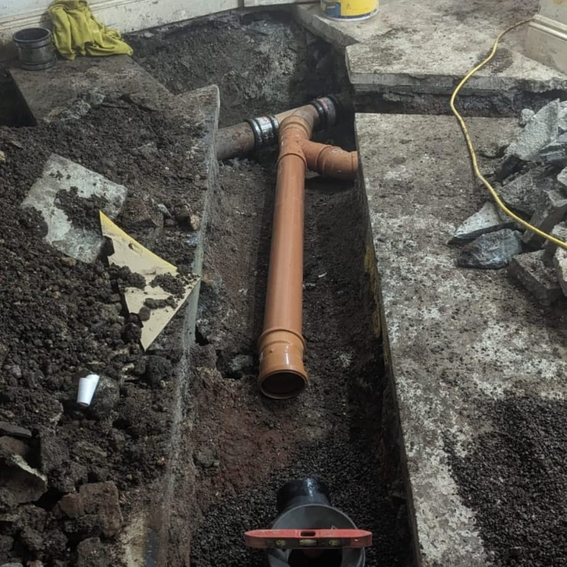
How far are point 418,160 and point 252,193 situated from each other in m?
1.15

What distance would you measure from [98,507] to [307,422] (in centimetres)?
101

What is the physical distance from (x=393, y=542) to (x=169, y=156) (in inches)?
85.9

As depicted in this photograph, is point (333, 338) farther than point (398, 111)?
No

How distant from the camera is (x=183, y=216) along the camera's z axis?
2.76 m

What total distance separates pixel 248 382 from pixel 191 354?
276mm

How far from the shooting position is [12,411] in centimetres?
181

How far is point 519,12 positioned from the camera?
4379 millimetres

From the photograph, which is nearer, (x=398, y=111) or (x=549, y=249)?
(x=549, y=249)

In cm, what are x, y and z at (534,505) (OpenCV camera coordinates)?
(72, 64, 167)

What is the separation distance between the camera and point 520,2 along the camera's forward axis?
14.9 feet

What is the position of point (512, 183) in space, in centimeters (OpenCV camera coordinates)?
(109, -48, 277)

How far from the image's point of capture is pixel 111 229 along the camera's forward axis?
8.32ft

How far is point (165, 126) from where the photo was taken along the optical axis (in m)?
3.34

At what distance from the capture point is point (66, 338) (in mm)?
2078

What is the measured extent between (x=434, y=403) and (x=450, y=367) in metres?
0.18

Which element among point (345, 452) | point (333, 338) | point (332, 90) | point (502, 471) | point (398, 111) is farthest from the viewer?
point (332, 90)

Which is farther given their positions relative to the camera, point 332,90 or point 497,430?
point 332,90

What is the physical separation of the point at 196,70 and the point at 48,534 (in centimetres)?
376

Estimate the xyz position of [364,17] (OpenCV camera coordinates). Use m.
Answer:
(0.61, -2.02, 4.42)

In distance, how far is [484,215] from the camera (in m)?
2.68

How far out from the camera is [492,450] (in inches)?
71.4

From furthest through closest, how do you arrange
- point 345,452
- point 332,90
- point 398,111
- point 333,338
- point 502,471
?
point 332,90 → point 398,111 → point 333,338 → point 345,452 → point 502,471
